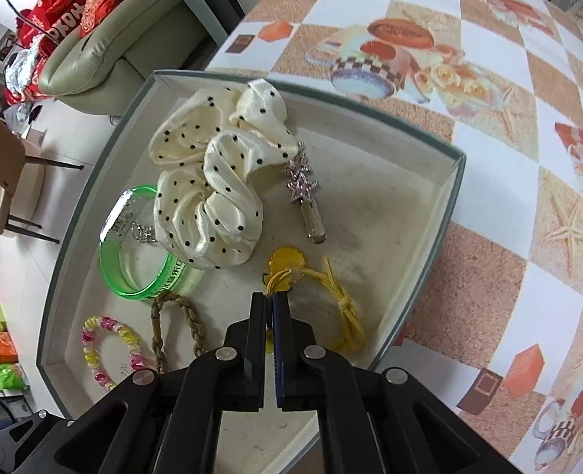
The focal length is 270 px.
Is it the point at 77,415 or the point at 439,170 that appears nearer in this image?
the point at 439,170

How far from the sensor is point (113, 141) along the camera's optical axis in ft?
0.510

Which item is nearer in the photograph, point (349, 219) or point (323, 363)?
point (323, 363)

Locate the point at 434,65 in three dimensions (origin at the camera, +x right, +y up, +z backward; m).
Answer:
(0.103, 0.117, -0.138)

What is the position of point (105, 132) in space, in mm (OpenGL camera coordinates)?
(-990, 567, -1101)

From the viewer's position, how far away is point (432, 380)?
0.109 metres

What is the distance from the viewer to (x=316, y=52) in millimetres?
163

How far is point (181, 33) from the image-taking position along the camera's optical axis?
68.1 centimetres

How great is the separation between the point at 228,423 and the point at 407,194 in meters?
0.162

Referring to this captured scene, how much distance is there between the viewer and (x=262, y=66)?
0.565ft

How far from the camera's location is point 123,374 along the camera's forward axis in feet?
0.484

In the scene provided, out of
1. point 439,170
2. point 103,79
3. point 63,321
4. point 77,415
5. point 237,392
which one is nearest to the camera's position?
point 237,392

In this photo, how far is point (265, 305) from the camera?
0.360 ft

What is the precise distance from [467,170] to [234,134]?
0.411 ft

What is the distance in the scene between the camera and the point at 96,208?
0.543 feet

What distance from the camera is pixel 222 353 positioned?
0.077 metres

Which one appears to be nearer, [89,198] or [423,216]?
[423,216]

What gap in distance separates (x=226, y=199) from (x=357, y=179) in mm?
68

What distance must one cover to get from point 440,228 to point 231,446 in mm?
163

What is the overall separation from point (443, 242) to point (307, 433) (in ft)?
0.384

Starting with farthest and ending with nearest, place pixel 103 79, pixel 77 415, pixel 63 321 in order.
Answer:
1. pixel 103 79
2. pixel 63 321
3. pixel 77 415

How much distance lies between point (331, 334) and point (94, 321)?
0.172 meters

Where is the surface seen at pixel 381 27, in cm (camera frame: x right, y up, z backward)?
(7.6, 16.3, -15.3)
